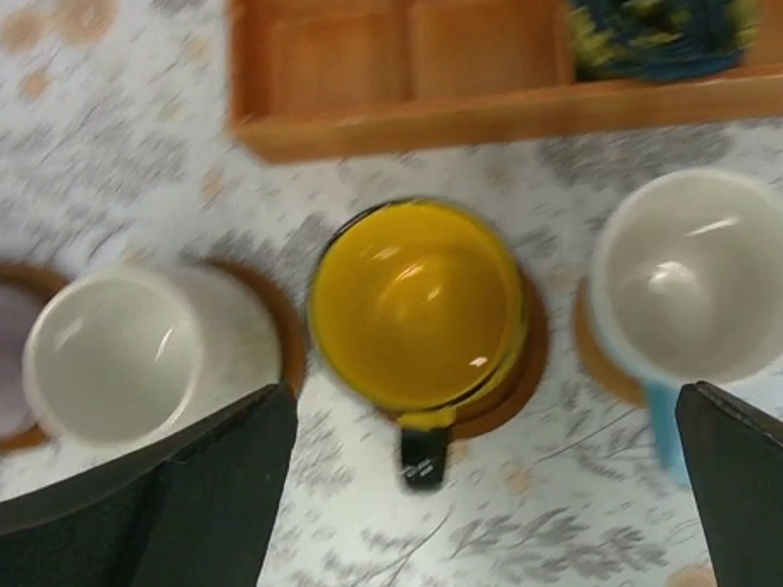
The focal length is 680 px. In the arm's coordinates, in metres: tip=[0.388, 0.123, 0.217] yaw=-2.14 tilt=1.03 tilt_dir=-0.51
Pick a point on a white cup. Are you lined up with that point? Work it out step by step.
White cup: at (114, 357)
Where the gripper would land if it went straight down: (529, 412)
Gap right in the image ~ -0.199 m
Gap up in the image ~ 0.025 m
Image right, in the arm's axes = (cos(yaw), sin(yaw)) = (cos(-2.14), sin(-2.14)) = (-0.539, -0.842)
Image up, in the arm's axes = (-sin(yaw), cos(yaw)) = (0.842, -0.539)
Move = gap right * image right + gap up * image up = -0.199 * (-0.539, -0.842) + 0.025 * (0.842, -0.539) = (0.128, 0.154) m
Goal = tip + move = (0.388, 0.123) + (0.128, 0.154) = (0.516, 0.277) m
Length of the move = sqrt(0.128**2 + 0.154**2) = 0.200 m
Lined up (within 0.02 m)? 0.200 >= 0.02, so no
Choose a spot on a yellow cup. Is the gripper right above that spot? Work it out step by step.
Yellow cup: at (417, 303)
Where the gripper would land if it went straight down: (529, 412)
Gap right in the image ~ -0.059 m
Gap up in the image ~ 0.056 m
Image right, in the arm's axes = (cos(yaw), sin(yaw)) = (cos(-2.14), sin(-2.14)) = (-0.539, -0.842)
Image up, in the arm's axes = (-sin(yaw), cos(yaw)) = (0.842, -0.539)
Move = gap right * image right + gap up * image up = -0.059 * (-0.539, -0.842) + 0.056 * (0.842, -0.539) = (0.079, 0.019) m
Goal = tip + move = (0.388, 0.123) + (0.079, 0.019) = (0.467, 0.142) m
Length of the move = sqrt(0.079**2 + 0.019**2) = 0.081 m
Lined up (within 0.02 m)? 0.081 >= 0.02, so no
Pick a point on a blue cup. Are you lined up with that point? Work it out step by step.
Blue cup: at (699, 274)
Where the gripper would land if it went straight down: (529, 412)
Gap right in the image ~ 0.086 m
Gap up in the image ~ 0.068 m
Image right, in the arm's axes = (cos(yaw), sin(yaw)) = (cos(-2.14), sin(-2.14)) = (-0.539, -0.842)
Image up, in the arm's axes = (-sin(yaw), cos(yaw)) = (0.842, -0.539)
Move = gap right * image right + gap up * image up = 0.086 * (-0.539, -0.842) + 0.068 * (0.842, -0.539) = (0.011, -0.109) m
Goal = tip + move = (0.388, 0.123) + (0.011, -0.109) = (0.399, 0.014) m
Length of the move = sqrt(0.011**2 + (-0.109)**2) = 0.110 m
Lined up (within 0.02 m)? 0.110 >= 0.02, so no
